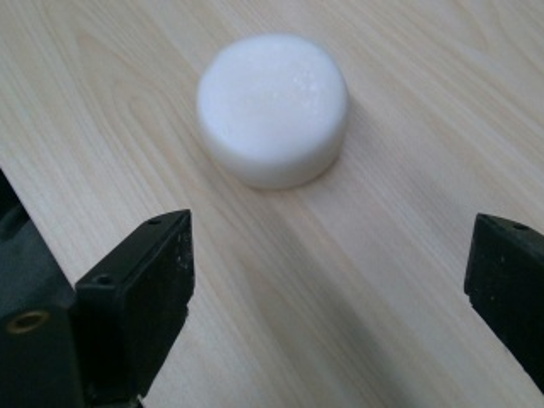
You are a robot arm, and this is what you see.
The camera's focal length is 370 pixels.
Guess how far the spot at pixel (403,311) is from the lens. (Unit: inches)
6.3

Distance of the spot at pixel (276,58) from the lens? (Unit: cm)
15.7

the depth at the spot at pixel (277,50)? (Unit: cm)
15.8

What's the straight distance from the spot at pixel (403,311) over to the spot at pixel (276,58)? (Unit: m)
0.123

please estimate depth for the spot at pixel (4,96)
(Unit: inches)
7.9

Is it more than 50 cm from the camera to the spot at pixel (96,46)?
no

